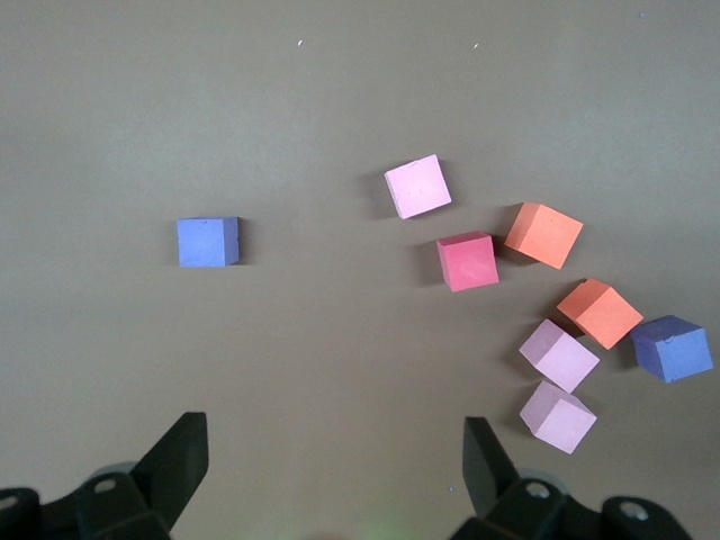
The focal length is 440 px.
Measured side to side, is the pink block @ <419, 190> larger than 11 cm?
No.
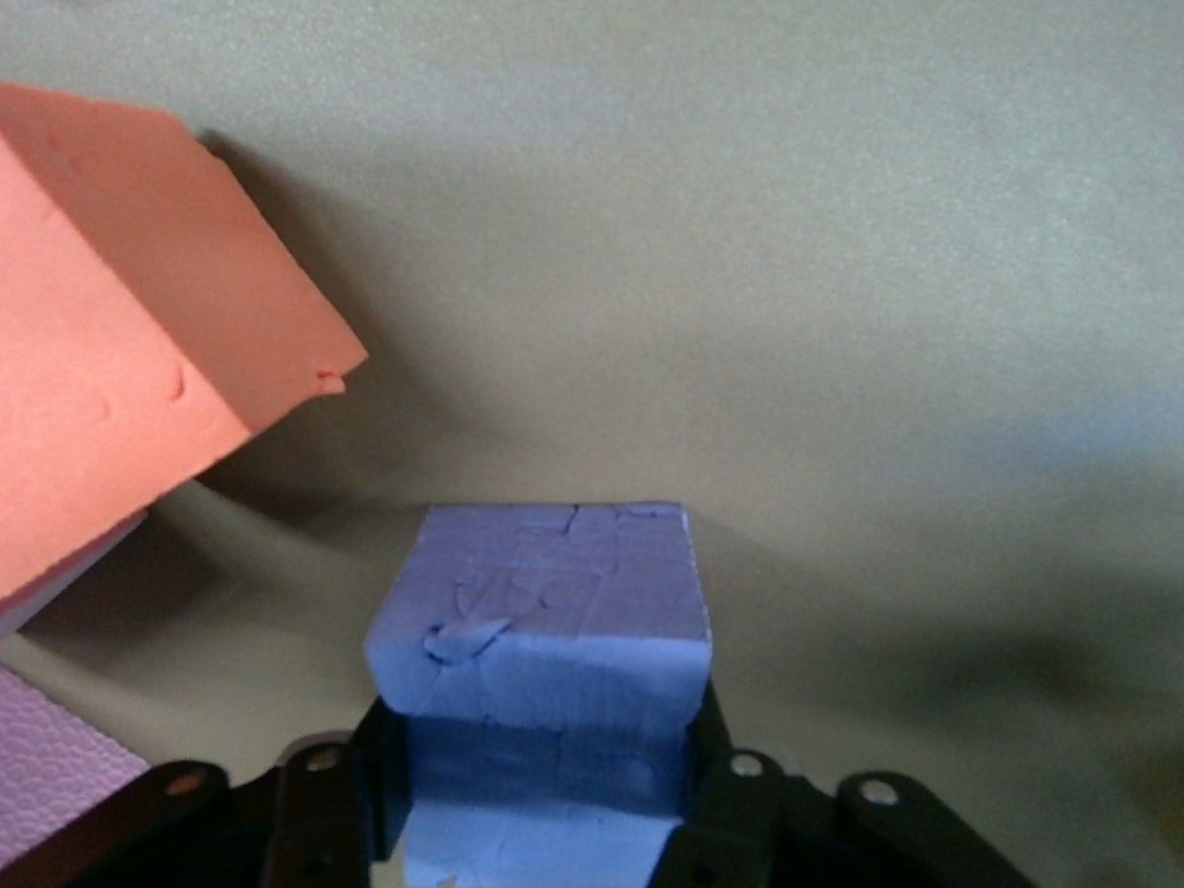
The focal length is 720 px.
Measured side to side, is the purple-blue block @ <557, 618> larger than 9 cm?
No.
